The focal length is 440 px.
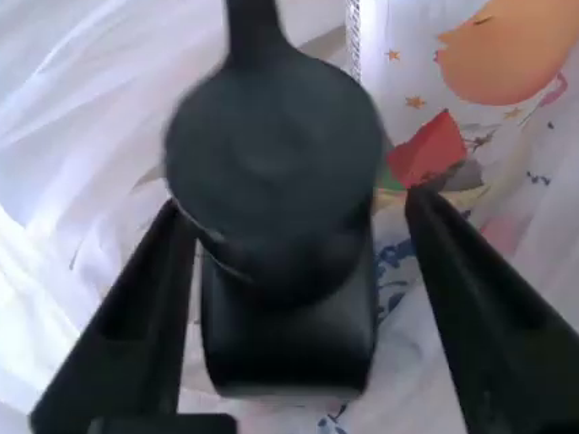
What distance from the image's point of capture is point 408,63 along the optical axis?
118mm

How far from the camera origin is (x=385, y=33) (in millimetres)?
110

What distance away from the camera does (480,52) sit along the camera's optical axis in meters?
0.12

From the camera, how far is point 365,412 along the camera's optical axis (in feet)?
0.52

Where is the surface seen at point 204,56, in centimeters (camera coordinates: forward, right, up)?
(20.7, -4.0, 7.5)

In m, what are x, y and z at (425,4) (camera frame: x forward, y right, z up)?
(0.102, 0.030, 0.048)

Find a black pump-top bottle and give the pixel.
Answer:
[285, 322]

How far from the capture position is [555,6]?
108mm

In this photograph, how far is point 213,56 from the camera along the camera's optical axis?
205 millimetres

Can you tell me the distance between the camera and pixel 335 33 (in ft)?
0.69

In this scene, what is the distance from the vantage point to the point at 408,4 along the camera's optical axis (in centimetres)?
10.2

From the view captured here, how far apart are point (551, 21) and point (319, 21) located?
0.386 feet
